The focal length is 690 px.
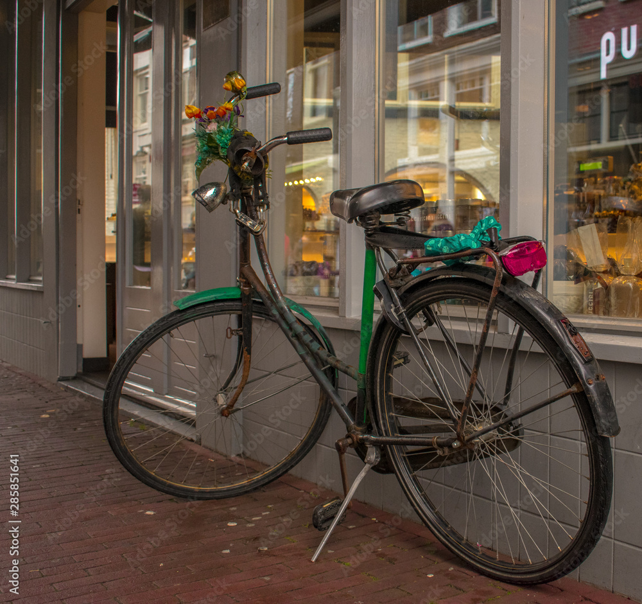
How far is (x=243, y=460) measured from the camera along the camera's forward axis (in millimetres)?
4039

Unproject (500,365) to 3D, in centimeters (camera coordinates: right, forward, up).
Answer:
(71, 272, -25)

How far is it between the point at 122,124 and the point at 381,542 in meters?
4.54

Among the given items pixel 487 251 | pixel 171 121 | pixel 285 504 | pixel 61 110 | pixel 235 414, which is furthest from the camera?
pixel 61 110

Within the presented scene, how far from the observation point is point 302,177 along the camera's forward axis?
4395 millimetres

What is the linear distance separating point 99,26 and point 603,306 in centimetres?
604

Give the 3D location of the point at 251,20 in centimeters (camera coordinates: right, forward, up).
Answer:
(-41, 410, 168)

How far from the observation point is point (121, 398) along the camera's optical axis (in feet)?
10.4

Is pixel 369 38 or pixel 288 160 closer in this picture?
pixel 369 38

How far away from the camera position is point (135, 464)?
10.2ft

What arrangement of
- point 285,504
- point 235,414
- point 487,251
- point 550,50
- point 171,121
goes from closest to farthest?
point 487,251
point 550,50
point 285,504
point 235,414
point 171,121

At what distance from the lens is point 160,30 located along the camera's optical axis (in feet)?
18.1

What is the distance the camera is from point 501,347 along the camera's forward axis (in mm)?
2699

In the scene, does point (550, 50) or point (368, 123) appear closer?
point (550, 50)

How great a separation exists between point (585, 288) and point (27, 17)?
782 cm

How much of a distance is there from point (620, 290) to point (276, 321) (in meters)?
1.48

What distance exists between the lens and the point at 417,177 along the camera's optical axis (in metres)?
4.30

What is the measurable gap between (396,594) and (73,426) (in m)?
3.37

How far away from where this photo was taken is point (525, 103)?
2.71 meters

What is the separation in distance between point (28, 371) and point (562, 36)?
6.56 meters

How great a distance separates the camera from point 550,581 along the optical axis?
2.29 m

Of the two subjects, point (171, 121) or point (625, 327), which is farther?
point (171, 121)

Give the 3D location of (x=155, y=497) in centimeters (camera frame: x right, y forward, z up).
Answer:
(-85, 351, -100)
